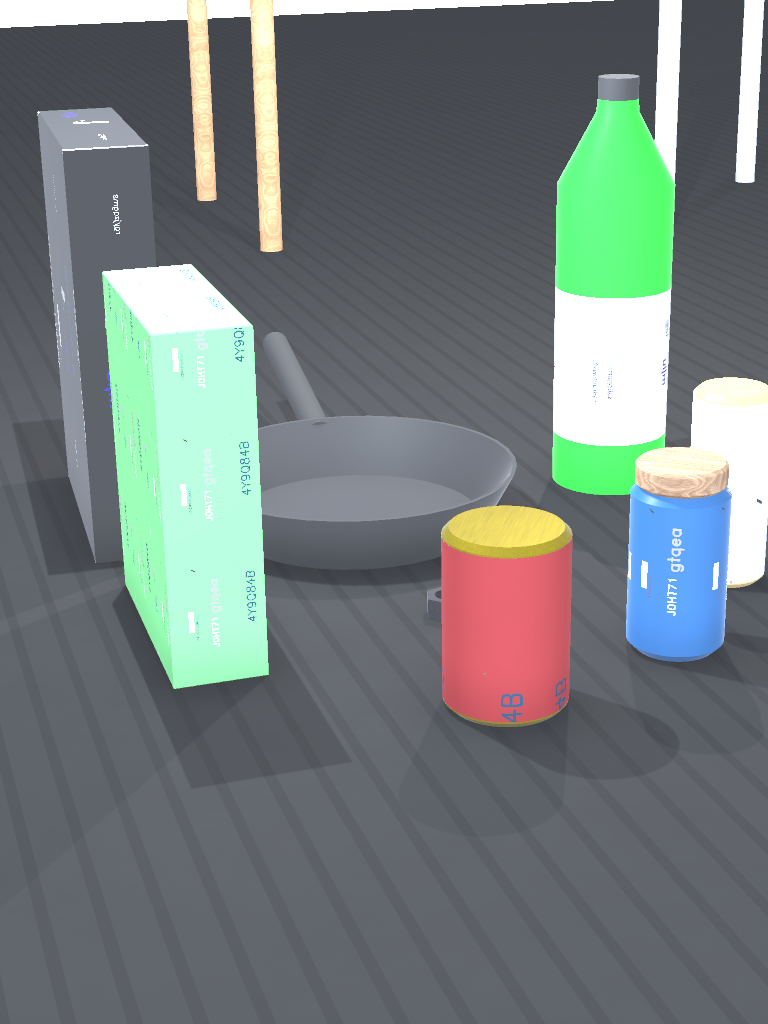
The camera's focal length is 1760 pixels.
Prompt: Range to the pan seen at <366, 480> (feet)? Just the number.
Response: 4.6

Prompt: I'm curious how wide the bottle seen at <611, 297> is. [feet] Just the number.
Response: 0.3

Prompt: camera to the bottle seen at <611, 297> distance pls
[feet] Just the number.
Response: 4.3

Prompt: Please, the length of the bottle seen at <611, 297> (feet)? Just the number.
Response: 1.0

